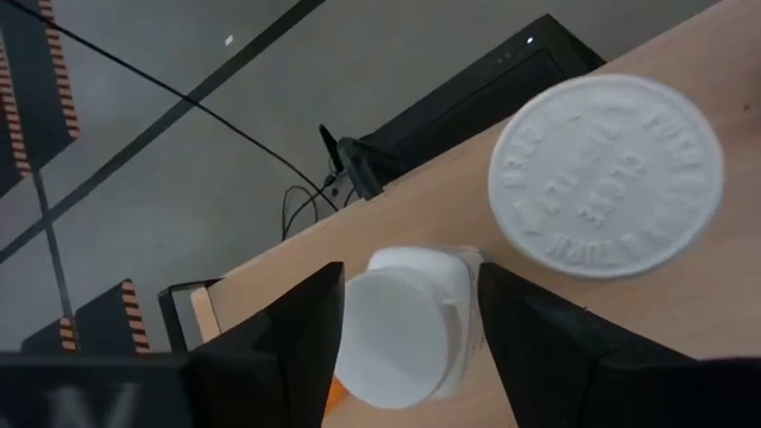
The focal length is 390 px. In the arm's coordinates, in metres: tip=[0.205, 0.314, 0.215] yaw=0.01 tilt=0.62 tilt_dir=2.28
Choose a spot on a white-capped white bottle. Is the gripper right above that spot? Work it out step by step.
White-capped white bottle: pixel (398, 339)
Spot straight below the gripper: (418, 284)
Error right in the picture ≈ -0.004 m
Error up in the picture ≈ -0.015 m
Picture right, in the arm's axes = (cos(yaw), sin(yaw)) = (cos(0.01), sin(0.01)) = (1.000, 0.010)
Picture up, in the arm's axes = (-sin(yaw), cos(yaw)) = (-0.010, 1.000)
Move = error right · picture right + error up · picture up = -0.004 · (1.000, 0.010) + (-0.015) · (-0.010, 1.000) = (-0.004, -0.015) m
New position = tip + move = (0.205, 0.314) + (-0.004, -0.015) = (0.201, 0.299) m
Length of the move = √((-0.004)² + (-0.015)²) = 0.016 m
Lined up (within 0.02 m)? 0.016 < 0.02, so yes
